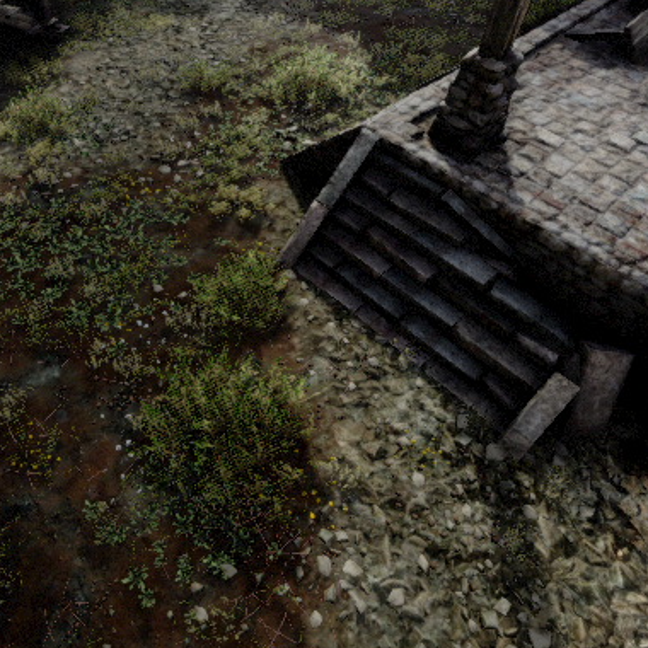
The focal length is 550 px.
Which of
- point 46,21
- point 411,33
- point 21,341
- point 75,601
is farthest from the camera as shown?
point 411,33

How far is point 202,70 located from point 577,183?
733cm

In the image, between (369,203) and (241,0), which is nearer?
(369,203)

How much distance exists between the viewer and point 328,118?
10208mm

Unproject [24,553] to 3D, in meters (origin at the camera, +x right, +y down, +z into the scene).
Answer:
(-3.15, 2.37, 5.66)

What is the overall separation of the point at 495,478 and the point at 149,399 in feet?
13.0

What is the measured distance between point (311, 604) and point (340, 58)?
10.4 meters

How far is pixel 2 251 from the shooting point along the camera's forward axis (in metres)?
7.52

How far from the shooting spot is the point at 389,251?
750 centimetres

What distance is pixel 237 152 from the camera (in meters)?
9.16

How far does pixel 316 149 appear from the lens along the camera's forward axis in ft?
28.0

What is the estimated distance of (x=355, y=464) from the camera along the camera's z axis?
255 inches

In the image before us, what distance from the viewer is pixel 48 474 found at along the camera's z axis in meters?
5.92

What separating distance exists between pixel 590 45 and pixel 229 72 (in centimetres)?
670

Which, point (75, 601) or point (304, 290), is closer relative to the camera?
point (75, 601)

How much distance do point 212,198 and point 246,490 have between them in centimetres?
477

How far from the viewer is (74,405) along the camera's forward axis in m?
6.37

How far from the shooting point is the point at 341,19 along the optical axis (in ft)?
41.6

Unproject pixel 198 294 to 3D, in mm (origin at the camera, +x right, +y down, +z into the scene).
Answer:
(-1797, -446, 7537)

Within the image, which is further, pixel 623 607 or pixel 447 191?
pixel 447 191

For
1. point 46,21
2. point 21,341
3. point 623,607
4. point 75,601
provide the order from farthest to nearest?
point 46,21, point 21,341, point 623,607, point 75,601

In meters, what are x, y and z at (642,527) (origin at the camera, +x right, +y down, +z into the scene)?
(3.16, 2.00, 6.57)

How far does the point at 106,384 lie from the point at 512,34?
647 cm
